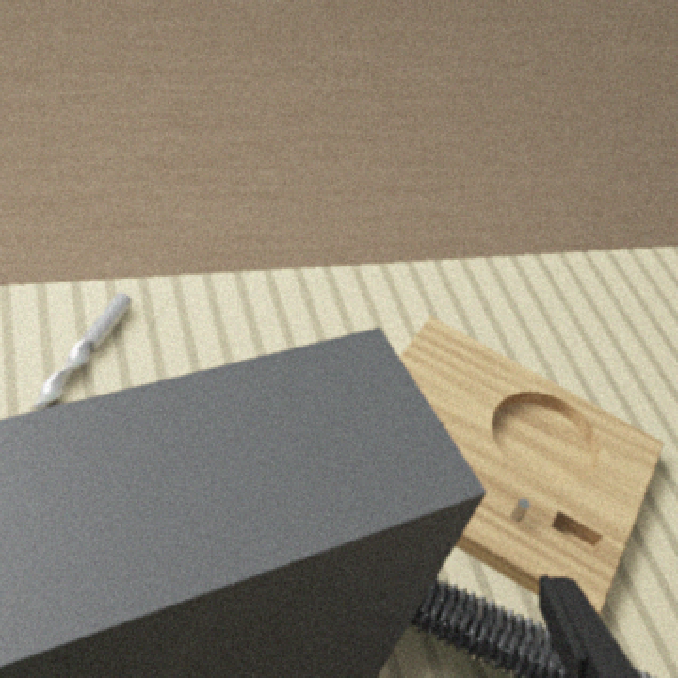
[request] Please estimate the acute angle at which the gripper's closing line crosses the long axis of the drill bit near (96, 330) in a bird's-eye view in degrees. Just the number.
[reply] 68
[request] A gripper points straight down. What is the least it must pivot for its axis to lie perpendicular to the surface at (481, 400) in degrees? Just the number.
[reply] 0
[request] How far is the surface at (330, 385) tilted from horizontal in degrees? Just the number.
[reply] 0
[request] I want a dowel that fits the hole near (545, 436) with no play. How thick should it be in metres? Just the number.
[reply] 0.04
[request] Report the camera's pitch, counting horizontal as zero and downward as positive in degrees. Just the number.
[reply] 47
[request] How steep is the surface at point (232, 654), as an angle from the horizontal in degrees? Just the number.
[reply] 90
